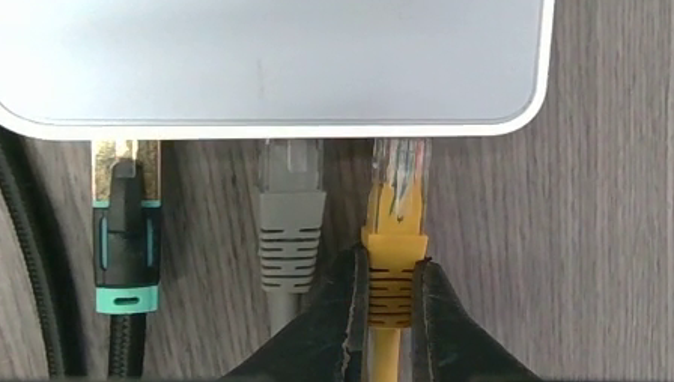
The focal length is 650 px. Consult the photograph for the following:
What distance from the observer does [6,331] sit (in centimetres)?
13.8

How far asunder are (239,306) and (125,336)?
0.082 ft

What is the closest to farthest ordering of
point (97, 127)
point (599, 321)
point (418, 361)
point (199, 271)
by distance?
point (418, 361)
point (97, 127)
point (199, 271)
point (599, 321)

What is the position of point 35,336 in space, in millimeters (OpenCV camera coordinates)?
(-61, 30, 139)

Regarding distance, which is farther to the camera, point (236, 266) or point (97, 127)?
point (236, 266)

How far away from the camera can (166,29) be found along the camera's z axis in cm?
11.0

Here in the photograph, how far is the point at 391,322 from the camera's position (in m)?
0.102

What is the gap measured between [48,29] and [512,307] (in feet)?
0.404

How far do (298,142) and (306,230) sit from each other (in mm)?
19

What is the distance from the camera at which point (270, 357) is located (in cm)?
8.9

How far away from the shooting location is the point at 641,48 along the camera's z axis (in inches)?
6.31

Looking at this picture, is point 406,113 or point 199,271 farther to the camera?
point 199,271

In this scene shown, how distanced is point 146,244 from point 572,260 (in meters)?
0.108

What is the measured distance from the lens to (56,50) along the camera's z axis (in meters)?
0.108

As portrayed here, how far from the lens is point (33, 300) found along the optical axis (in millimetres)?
137

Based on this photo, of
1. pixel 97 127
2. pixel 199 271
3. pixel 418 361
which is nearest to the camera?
pixel 418 361

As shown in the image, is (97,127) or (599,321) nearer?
(97,127)

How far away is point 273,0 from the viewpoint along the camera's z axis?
113 mm

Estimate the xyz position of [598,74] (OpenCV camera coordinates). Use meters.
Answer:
(0.066, -0.030, 0.159)

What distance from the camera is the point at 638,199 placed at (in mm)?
171

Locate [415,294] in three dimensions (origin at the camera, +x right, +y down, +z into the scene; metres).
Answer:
(0.014, 0.018, 0.114)

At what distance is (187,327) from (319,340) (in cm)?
6.2
